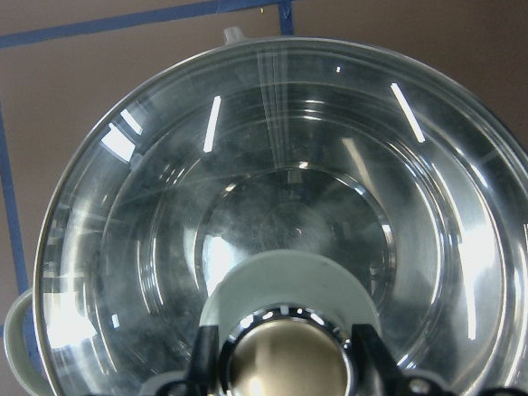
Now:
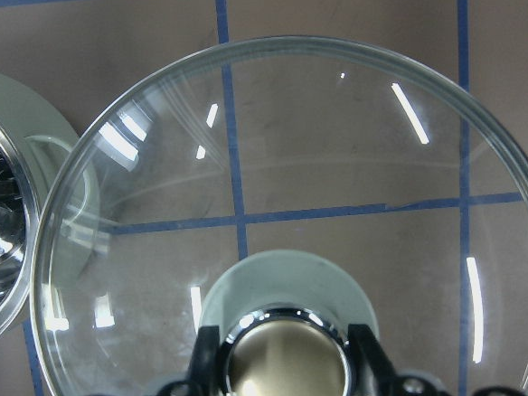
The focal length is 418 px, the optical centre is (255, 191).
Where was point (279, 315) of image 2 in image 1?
moved
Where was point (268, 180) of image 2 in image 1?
out of view
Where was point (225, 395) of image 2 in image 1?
moved
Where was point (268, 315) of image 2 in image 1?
moved
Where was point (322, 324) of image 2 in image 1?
moved
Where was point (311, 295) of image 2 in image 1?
moved
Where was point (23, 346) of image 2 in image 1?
out of view
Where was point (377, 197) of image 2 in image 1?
out of view
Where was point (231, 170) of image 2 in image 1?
out of view
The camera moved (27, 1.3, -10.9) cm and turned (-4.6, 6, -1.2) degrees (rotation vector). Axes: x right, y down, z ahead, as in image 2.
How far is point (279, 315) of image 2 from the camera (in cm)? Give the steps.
In image 1: it moved, so can't triangulate
Depth by eye ≈ 13.5 cm
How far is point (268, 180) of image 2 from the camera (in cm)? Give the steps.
In image 1: out of view, so can't triangulate
Depth by eye ≈ 43.0 cm
